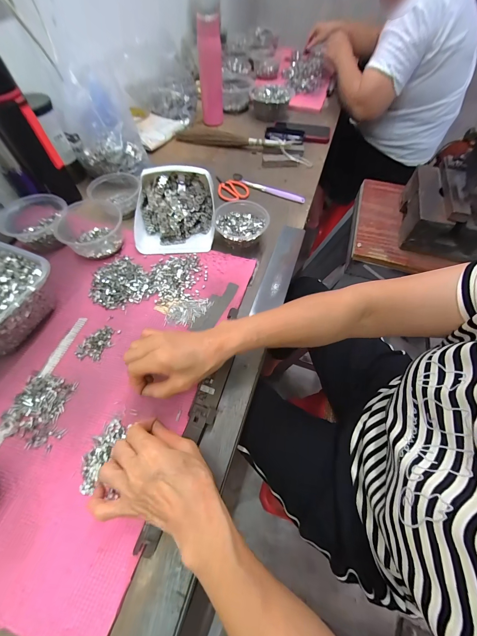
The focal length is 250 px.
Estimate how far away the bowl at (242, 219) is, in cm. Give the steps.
Opposite edges: (214, 222), (269, 222)
Real size across the line of sight ≈ 10.6 cm
Size in pixels = 269 - 214 = 55 px
Depth = focal length · real size / size in pixels = 250 · 10.6 / 55 = 48.2 cm
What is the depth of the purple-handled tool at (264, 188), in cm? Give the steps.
Opposite edges: (233, 177), (305, 202)
Real size across the line of sight ≈ 17.6 cm
Size in pixels = √((305 - 233)² + (202 - 177)²) = 76 px
Depth = focal length · real size / size in pixels = 250 · 17.6 / 76 = 57.9 cm
